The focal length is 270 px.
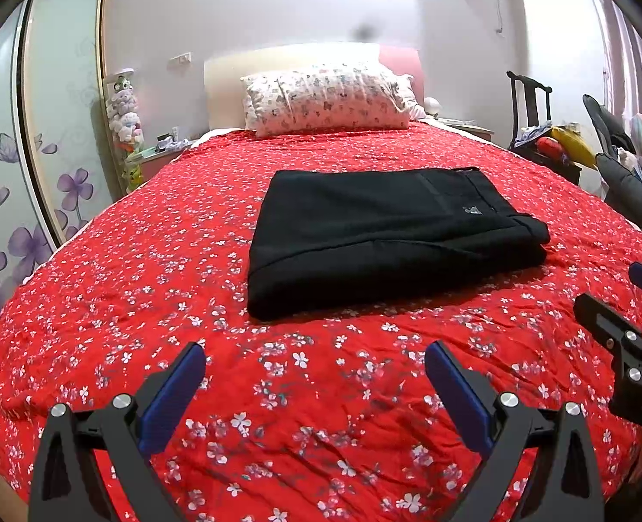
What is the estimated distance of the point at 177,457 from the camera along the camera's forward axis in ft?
0.320

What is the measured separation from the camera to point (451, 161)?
0.599 meters

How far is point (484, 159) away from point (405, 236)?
26.89 inches

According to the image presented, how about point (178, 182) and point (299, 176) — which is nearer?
point (299, 176)

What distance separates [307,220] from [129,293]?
21.1 centimetres

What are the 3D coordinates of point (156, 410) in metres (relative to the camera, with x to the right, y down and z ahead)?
(-0.051, 0.046, 0.062)

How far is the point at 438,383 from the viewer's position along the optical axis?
0.299 feet

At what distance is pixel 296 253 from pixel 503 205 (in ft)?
0.846

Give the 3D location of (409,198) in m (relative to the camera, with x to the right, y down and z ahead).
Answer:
(0.100, -0.071, 0.283)

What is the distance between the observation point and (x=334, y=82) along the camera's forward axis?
3.134ft

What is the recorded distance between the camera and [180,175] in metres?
0.688

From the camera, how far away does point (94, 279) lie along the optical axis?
0.266 meters

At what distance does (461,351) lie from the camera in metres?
0.135

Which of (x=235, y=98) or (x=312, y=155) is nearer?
(x=312, y=155)

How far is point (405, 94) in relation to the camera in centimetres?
140.3

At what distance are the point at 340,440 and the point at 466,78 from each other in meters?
2.362

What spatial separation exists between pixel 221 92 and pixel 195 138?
39.7 cm

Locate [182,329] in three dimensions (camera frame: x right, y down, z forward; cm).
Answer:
(-10.3, 5.0, 17.6)

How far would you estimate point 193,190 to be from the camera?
1.743ft

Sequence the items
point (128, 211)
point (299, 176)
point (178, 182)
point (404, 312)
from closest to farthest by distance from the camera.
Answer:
point (404, 312) → point (299, 176) → point (128, 211) → point (178, 182)

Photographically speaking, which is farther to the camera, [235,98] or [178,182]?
[235,98]

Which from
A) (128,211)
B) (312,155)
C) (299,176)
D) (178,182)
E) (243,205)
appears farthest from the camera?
(312,155)

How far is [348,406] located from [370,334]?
0.165 feet
